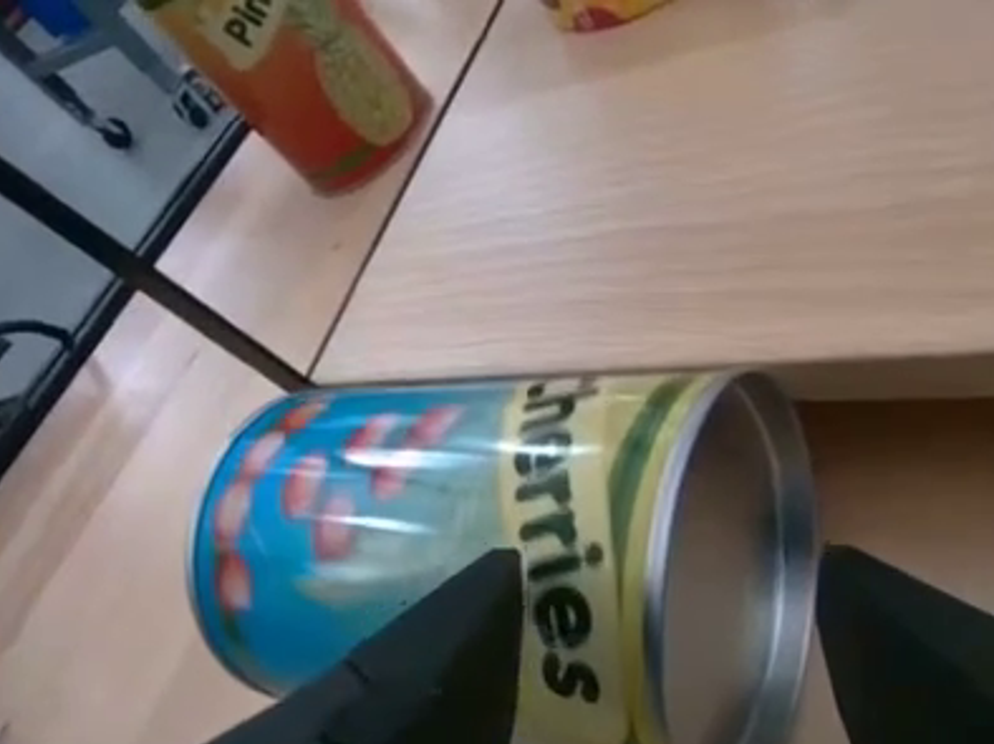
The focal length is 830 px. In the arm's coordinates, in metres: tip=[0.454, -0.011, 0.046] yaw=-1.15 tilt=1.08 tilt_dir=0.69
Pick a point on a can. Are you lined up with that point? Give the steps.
Can: pixel (634, 477)
Spot straight below the gripper: (689, 595)
Gap right in the image ~ -0.001 m
Gap up in the image ~ 0.009 m
Image right, in the arm's axes = (cos(yaw), sin(yaw)) = (cos(-1.15), sin(-1.15)) = (0.408, -0.913)
Image up, in the arm's axes = (-sin(yaw), cos(yaw)) = (0.913, 0.408)
Move = gap right * image right + gap up * image up = -0.001 * (0.408, -0.913) + 0.009 * (0.913, 0.408) = (0.008, 0.005) m
Target = tip + move = (0.454, -0.011) + (0.008, 0.005) = (0.462, -0.006) m
Length of the move = sqrt(0.008**2 + 0.005**2) = 0.009 m
Lined up (within 0.02 m)? 0.009 < 0.02, so yes
